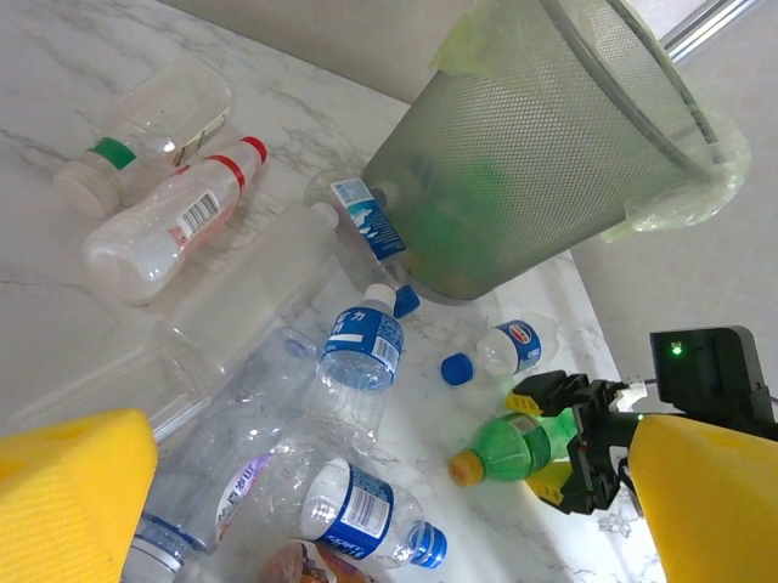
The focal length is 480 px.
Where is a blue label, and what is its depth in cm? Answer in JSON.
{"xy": [358, 531], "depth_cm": 31.8}
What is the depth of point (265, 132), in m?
0.508
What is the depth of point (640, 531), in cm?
58.1
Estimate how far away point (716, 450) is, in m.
0.077
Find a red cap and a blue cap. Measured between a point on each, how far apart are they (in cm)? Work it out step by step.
Red cap: pixel (252, 140), depth ≈ 45.0 cm
Blue cap: pixel (457, 371), depth ≈ 48.1 cm
Gap in the image plane ≈ 30.0 cm
Depth gap = 48.1 − 45.0 = 3.1 cm
Straight-line distance = √(gap in the image plane² + depth gap²) = √(30.0² + 3.1²) = 30.2 cm
